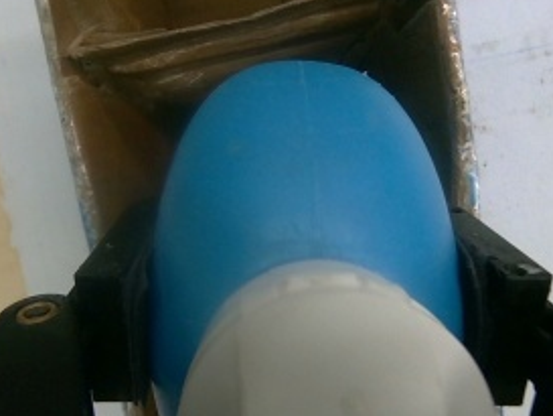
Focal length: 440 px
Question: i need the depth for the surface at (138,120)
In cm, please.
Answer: Approximately 16.3 cm

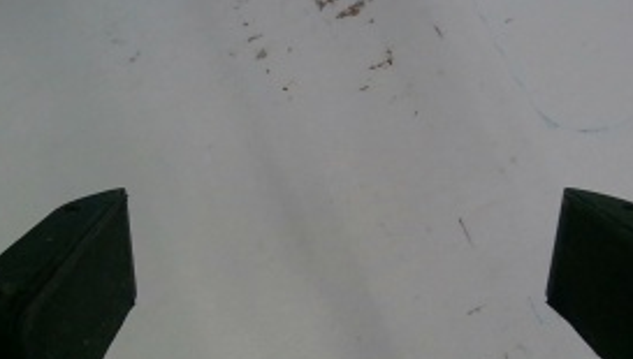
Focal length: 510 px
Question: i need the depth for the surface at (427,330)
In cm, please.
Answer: Approximately 25.5 cm

